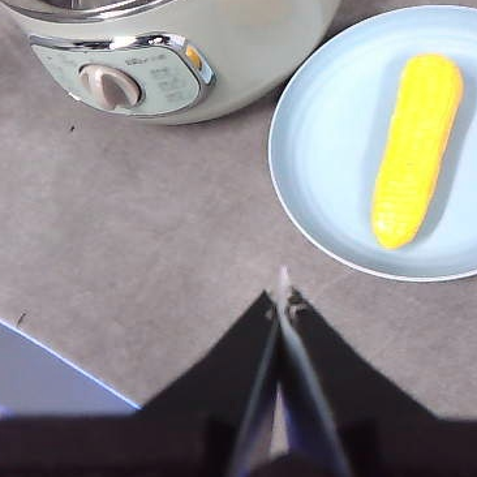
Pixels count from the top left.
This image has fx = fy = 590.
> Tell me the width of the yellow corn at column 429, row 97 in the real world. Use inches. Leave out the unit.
1.3
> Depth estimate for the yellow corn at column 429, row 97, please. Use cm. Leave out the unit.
36.8
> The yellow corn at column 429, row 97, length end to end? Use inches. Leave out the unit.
5.0
